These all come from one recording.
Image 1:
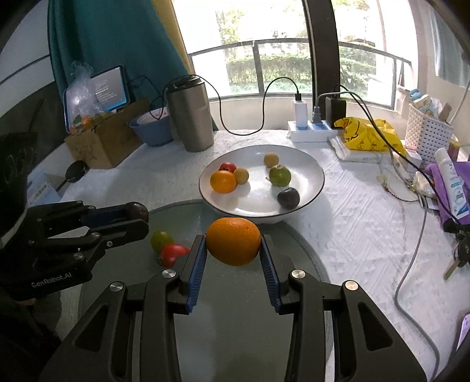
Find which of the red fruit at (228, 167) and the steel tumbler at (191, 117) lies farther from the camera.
steel tumbler
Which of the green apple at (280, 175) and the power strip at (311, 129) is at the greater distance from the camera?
power strip
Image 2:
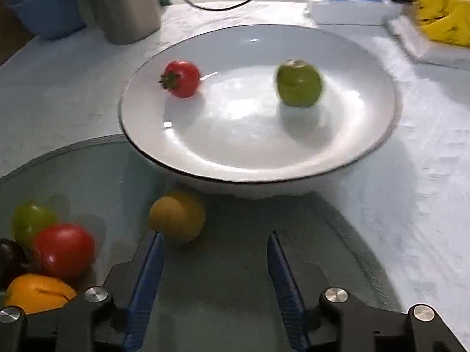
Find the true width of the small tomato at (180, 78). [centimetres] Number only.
2.9
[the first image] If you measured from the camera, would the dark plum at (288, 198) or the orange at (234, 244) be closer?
orange
